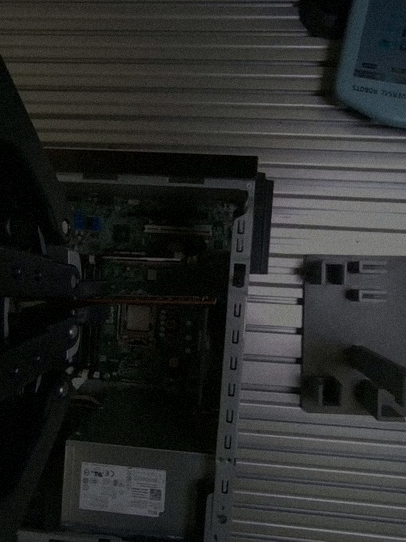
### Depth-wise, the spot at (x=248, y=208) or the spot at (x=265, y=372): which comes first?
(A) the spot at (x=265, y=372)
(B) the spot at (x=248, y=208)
(B)

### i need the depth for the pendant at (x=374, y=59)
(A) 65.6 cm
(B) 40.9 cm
(B)

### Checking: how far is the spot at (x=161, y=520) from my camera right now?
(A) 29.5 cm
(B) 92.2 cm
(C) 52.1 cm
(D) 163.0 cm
(A)

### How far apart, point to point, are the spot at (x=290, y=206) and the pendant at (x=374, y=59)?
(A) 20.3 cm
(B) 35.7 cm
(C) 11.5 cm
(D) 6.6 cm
(A)

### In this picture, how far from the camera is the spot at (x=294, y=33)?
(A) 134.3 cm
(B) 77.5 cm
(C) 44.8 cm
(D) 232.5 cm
(C)

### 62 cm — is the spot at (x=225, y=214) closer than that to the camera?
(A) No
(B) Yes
(B)

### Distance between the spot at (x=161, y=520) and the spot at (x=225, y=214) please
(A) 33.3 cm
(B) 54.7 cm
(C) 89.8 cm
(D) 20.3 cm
(A)

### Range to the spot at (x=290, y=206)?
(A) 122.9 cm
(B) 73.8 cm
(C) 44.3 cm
(C)

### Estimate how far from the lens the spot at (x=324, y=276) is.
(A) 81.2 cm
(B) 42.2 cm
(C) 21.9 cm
(B)

